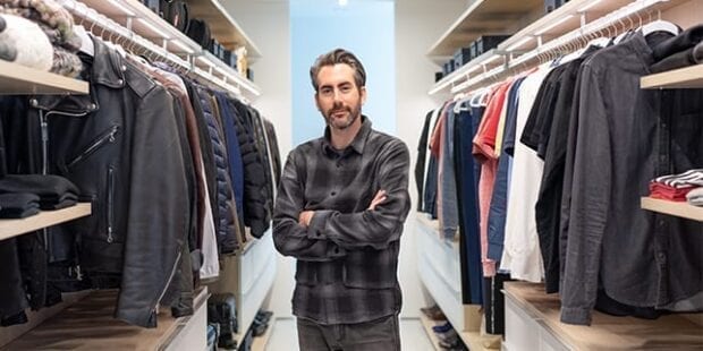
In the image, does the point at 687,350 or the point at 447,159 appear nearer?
the point at 687,350

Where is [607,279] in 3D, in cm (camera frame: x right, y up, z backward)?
(67, -27, -162)

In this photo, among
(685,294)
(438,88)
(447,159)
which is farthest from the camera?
(438,88)

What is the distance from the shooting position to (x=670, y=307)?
157 centimetres

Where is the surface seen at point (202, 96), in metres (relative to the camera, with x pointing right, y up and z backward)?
(-0.61, 0.32, -2.50)

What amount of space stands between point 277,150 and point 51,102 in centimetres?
288

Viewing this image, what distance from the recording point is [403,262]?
5.44m

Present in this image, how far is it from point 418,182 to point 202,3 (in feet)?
6.61

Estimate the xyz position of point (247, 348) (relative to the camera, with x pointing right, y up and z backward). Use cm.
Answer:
(-68, -114, -406)

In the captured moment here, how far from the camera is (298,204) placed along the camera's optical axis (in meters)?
2.09

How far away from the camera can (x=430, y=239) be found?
4.57 metres

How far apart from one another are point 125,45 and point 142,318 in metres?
1.27

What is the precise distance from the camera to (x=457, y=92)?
15.0 ft

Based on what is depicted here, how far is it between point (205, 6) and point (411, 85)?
220 centimetres

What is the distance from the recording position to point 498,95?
8.52 ft

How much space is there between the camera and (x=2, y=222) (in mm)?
1098

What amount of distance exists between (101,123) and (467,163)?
202 cm

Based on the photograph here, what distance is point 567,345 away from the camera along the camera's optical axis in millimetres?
1791

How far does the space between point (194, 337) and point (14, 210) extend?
1.27m

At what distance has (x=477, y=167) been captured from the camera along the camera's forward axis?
3.05 metres

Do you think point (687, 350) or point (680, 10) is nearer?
point (687, 350)

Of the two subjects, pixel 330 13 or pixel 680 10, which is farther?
pixel 330 13

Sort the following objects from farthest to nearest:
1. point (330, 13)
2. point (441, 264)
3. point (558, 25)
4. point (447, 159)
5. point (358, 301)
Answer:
point (330, 13)
point (441, 264)
point (447, 159)
point (558, 25)
point (358, 301)
